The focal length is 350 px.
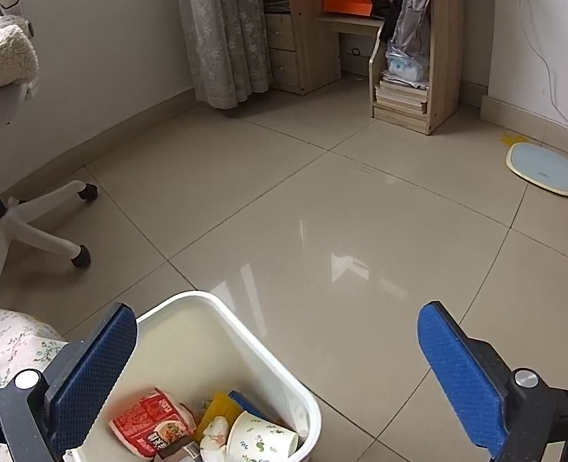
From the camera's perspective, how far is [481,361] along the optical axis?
0.07 meters

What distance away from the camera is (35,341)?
0.34 meters

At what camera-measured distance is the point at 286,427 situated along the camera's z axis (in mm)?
443

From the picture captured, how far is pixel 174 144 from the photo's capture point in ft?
3.98

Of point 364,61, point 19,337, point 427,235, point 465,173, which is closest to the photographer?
point 19,337

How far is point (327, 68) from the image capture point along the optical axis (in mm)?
1440

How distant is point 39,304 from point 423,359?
88.3 centimetres

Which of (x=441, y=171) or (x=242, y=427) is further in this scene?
(x=441, y=171)

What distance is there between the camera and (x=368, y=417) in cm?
49.2

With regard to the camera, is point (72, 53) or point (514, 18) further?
point (72, 53)

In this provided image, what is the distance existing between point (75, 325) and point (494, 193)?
1.11 metres

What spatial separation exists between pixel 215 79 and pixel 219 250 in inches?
29.32

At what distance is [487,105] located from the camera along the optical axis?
107.1 cm

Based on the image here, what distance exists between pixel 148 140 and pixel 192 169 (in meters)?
0.35

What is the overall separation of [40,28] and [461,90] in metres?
1.63

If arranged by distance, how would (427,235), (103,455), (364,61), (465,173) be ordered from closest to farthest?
(103,455)
(427,235)
(465,173)
(364,61)

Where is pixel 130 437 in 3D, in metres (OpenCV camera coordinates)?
(-0.187, 0.258, 0.343)

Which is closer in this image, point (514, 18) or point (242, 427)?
point (242, 427)

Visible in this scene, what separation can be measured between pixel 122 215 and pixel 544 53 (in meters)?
1.44

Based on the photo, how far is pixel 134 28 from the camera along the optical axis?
3.659ft

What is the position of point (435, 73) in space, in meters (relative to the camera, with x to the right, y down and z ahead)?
(0.479, -0.485, 0.934)

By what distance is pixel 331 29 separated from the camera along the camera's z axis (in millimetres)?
1346

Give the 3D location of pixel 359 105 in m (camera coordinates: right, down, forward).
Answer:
(0.300, -0.491, 1.284)
